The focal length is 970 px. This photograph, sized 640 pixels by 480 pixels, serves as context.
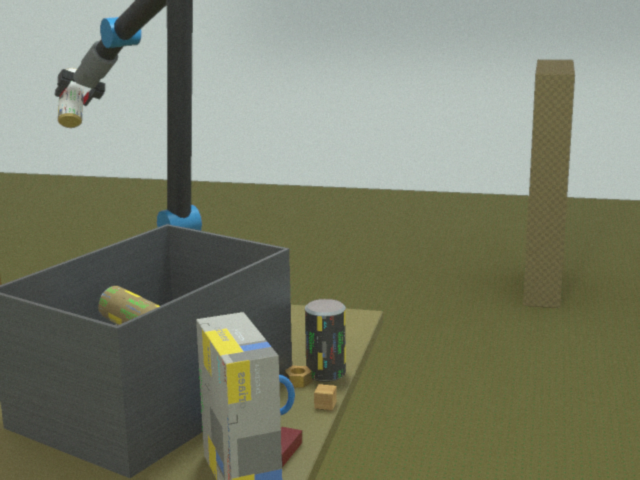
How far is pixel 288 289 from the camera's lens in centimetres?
156.5

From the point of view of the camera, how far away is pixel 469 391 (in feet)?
11.17

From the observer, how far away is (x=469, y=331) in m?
3.91

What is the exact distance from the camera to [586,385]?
343.4 cm

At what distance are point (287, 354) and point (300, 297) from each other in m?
2.70

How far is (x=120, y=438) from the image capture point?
1305 millimetres

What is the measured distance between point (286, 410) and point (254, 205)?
4.34 meters

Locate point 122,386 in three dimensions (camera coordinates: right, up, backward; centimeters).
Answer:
(-25.9, -19.2, -127.5)

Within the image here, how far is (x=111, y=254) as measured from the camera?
1.58 metres

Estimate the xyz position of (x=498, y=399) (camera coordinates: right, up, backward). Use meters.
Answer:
(0.613, -0.548, -3.343)

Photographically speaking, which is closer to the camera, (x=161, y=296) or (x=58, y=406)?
(x=58, y=406)

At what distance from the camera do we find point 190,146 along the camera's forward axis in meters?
1.78

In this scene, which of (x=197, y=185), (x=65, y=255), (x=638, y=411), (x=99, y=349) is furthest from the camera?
(x=197, y=185)

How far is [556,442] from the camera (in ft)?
10.04

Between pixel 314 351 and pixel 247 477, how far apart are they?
1.230 feet

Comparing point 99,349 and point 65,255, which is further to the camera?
point 65,255

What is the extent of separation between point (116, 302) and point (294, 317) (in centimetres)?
46.0
